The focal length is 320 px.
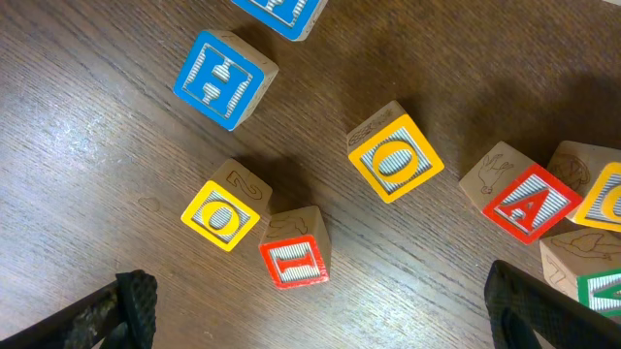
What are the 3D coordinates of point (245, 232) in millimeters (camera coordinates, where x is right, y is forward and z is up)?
(-32, 154, -28)

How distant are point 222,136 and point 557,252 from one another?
0.19 m

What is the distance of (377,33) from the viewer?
0.14 metres

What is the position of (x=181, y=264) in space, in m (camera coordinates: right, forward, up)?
(-0.085, 0.207, -0.059)

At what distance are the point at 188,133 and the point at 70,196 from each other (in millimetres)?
95

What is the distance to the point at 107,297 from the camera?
74 millimetres

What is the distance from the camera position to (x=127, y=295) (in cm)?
7.8

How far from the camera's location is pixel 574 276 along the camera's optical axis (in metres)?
0.15

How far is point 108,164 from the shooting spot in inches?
7.17

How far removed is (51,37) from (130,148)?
0.211 ft

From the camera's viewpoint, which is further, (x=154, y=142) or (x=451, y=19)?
(x=154, y=142)

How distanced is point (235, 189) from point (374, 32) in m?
0.10

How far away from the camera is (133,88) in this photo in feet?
0.53

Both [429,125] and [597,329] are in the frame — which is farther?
[429,125]

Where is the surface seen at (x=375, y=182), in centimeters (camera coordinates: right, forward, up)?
(2.8, 13.8, -0.3)

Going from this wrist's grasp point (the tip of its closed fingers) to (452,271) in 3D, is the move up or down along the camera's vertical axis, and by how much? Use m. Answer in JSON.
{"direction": "down", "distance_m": 0.025}

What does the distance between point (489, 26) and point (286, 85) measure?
9.4 cm

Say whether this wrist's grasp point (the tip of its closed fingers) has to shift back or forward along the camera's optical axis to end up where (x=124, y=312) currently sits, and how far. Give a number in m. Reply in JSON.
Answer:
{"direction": "back", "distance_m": 0.019}

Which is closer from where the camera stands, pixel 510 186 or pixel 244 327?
pixel 510 186

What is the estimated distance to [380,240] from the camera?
0.18 meters

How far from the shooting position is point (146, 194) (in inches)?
7.39

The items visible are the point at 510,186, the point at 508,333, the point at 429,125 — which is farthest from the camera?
the point at 429,125

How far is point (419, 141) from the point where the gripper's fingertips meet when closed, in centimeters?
7.3

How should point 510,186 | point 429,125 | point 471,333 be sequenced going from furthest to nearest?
1. point 471,333
2. point 429,125
3. point 510,186

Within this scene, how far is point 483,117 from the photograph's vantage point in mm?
151

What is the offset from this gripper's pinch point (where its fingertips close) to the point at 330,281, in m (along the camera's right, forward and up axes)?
(0.013, 0.105, -0.034)

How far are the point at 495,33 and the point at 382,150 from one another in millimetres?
73
